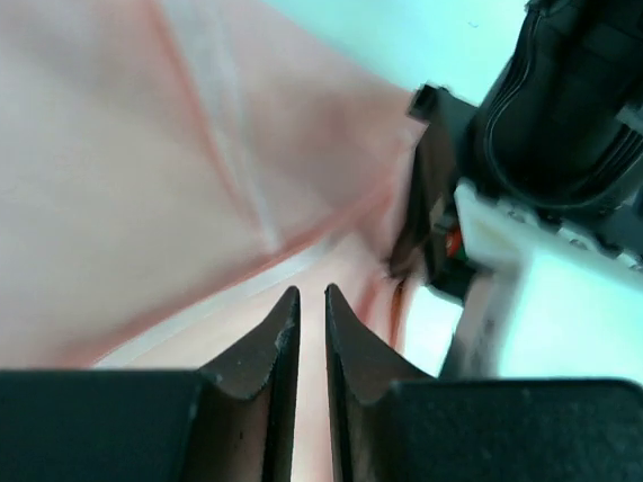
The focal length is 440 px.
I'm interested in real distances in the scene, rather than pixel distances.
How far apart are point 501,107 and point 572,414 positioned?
119 mm

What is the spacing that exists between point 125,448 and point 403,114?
258 mm

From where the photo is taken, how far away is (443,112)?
0.158m

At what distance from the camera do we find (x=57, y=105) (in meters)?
0.183

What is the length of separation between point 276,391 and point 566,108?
0.110m

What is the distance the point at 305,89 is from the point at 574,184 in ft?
0.487

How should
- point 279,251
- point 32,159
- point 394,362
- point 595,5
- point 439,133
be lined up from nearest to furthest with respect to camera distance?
point 394,362 < point 595,5 < point 439,133 < point 32,159 < point 279,251

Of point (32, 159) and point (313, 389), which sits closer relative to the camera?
point (32, 159)

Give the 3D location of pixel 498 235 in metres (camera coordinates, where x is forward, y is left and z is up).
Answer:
(0.121, -0.048, 0.001)

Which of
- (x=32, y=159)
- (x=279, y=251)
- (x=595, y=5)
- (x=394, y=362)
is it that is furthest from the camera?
(x=279, y=251)

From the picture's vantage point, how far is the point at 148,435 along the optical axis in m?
0.031

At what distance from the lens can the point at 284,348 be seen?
0.308 ft

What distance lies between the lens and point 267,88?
225mm

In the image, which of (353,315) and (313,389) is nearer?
(353,315)

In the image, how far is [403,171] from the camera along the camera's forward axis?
0.263 metres

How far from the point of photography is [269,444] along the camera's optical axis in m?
0.063

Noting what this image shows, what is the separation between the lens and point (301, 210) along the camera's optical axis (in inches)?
9.16

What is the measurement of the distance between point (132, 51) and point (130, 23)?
0.042 feet

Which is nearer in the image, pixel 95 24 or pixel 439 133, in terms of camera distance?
pixel 439 133

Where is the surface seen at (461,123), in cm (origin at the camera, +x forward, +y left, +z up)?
(15.3, -4.8, 4.1)

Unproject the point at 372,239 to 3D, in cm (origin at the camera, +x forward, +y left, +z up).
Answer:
(25.2, -2.9, 0.1)

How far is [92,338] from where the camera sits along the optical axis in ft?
0.616

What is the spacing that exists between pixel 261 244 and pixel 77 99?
104 mm
